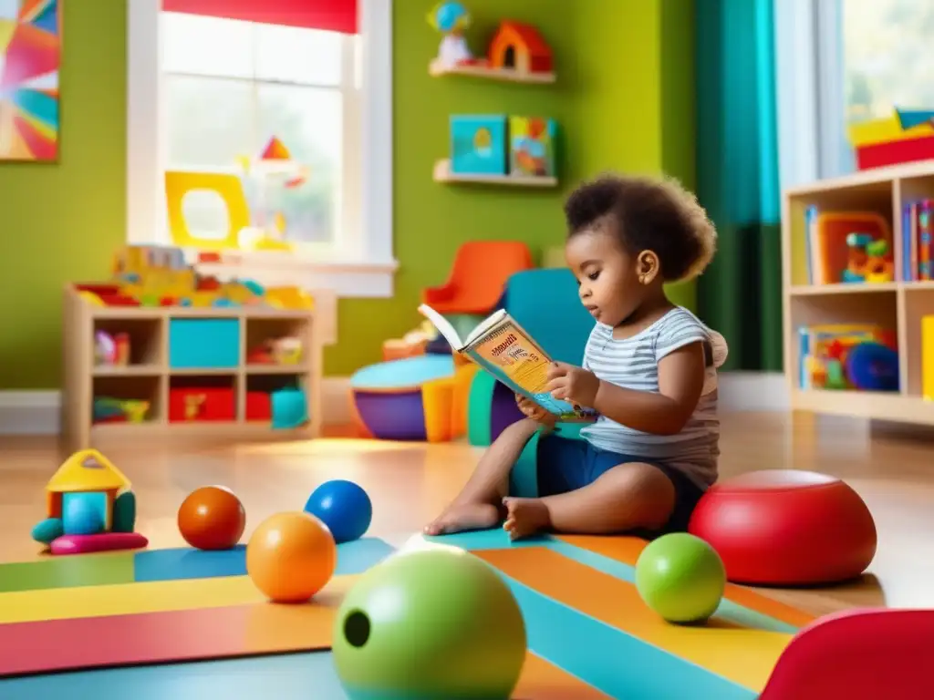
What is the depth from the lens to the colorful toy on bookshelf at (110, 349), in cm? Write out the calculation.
Edges: (94, 347), (130, 347)
Actual span parallel to the image plane ≈ 11.9 cm
Span in pixels = 130 − 94 = 36 px
Focal length ≈ 1090 px
Depth = focal length × actual span / span in pixels = 1090 × 11.9 / 36 = 360.3 cm
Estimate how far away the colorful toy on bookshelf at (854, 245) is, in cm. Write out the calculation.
Edges: (806, 246), (891, 246)
Actual span parallel to the image plane ≈ 28.7 cm
Span in pixels = 891 − 806 = 85 px
Depth = focal length × actual span / span in pixels = 1090 × 28.7 / 85 = 368.0 cm
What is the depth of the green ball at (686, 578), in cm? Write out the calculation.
Edges: (635, 578), (726, 578)
Actual span parallel to the image plane ≈ 9.9 cm
Span in pixels = 726 − 635 = 91 px
Depth = focal length × actual span / span in pixels = 1090 × 9.9 / 91 = 118.6 cm
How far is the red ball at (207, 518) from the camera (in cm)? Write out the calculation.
Edges: (177, 518), (246, 518)
Actual span parallel to the image plane ≈ 10.6 cm
Span in pixels = 246 − 177 = 69 px
Depth = focal length × actual span / span in pixels = 1090 × 10.6 / 69 = 167.4 cm
